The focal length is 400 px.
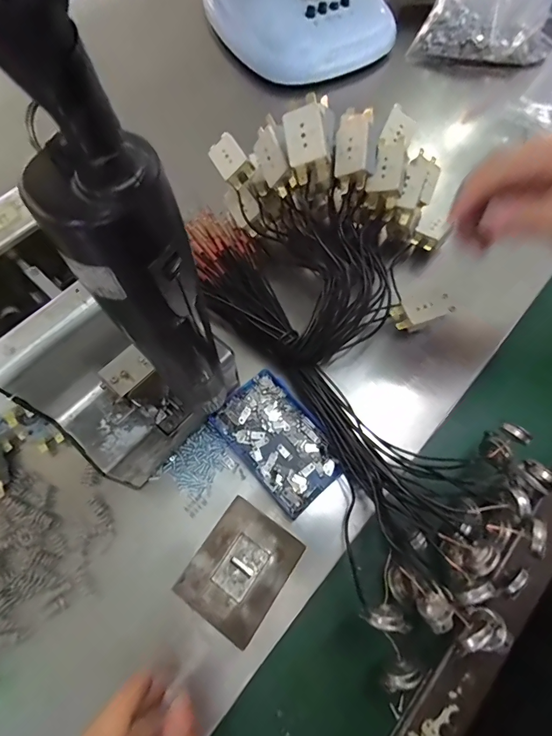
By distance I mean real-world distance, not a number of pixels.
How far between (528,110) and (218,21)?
1.501 feet

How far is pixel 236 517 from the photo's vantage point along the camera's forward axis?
0.301 meters

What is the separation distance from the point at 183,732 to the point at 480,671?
0.224m

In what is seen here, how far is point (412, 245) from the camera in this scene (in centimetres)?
41.7

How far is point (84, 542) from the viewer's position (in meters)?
0.318

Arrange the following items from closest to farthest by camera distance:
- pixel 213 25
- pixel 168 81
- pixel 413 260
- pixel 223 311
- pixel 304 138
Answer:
pixel 304 138, pixel 223 311, pixel 413 260, pixel 168 81, pixel 213 25

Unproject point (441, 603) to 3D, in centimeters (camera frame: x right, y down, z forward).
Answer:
(11.9, 17.0, 28.6)

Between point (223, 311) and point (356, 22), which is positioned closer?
point (223, 311)

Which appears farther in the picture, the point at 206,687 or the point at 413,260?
the point at 413,260

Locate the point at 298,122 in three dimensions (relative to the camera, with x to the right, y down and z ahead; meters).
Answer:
(0.016, -0.175, 0.284)

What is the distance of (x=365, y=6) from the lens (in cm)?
56.3

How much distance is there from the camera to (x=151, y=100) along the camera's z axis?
1.657 feet

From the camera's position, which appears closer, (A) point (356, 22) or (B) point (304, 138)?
(B) point (304, 138)

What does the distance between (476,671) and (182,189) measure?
59.8cm

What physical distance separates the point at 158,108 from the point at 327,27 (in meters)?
0.258

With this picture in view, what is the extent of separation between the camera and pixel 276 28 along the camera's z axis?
1.826ft

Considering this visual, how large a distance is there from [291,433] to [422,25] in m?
0.642

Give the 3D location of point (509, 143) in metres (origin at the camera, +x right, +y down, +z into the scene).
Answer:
(0.303, -0.292, 0.516)

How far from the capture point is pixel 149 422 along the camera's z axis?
0.276m

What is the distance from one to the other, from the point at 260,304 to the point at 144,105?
13.39 inches

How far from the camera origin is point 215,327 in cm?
41.3

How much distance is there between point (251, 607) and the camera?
27.4cm

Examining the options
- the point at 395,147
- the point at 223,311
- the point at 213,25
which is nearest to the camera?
the point at 395,147
